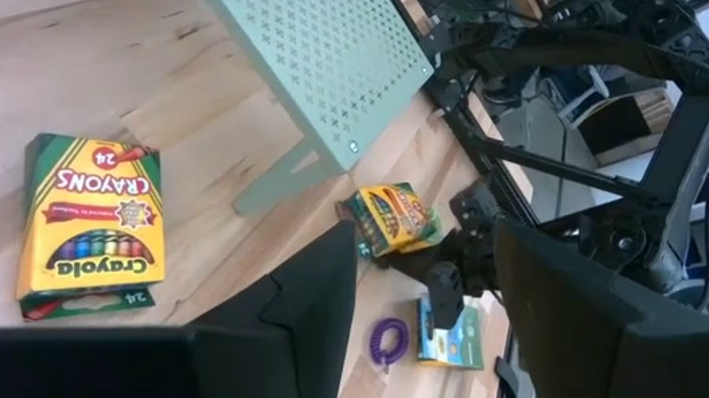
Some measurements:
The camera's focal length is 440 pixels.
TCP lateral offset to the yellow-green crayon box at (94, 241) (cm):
left 19.3
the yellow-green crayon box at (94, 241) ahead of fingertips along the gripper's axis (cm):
13.5
